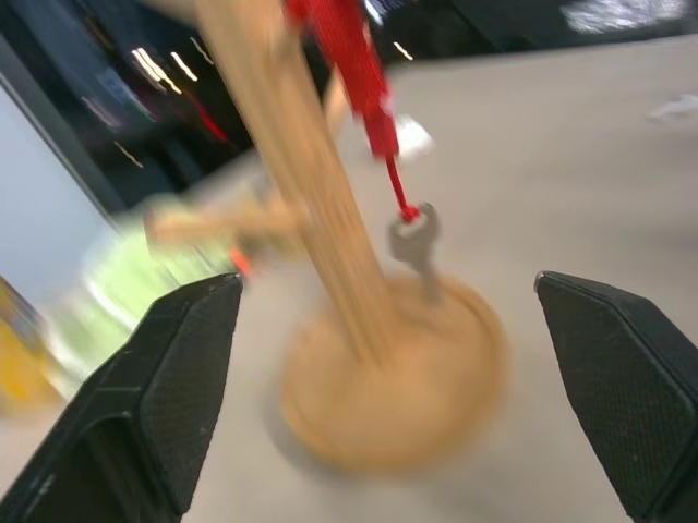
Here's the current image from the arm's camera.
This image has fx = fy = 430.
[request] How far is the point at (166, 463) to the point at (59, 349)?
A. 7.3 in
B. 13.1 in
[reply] B
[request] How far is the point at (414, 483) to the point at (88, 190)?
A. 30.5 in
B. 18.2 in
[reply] A
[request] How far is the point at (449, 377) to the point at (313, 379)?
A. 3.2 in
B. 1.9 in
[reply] A
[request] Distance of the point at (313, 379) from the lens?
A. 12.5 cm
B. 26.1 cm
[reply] B
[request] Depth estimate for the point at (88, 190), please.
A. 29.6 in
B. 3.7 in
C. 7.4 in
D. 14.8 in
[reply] A
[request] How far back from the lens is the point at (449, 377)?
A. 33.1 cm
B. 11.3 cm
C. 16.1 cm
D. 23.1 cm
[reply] D
